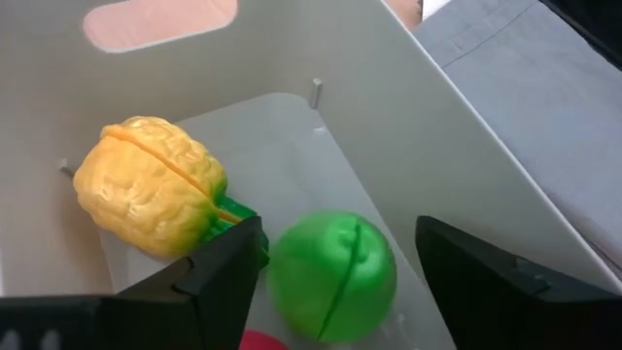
Suppose a gust pushed the green round toy leftward in the camera's view. Would that bring it nearer to the toy pineapple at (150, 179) side to side?
yes
To centre the toy pineapple in a zoomed-in view, which direction should the image itself be dragged, right or left?
right
After rotating the image 180 degrees, would the toy pineapple be shown lower than the green round toy?
yes
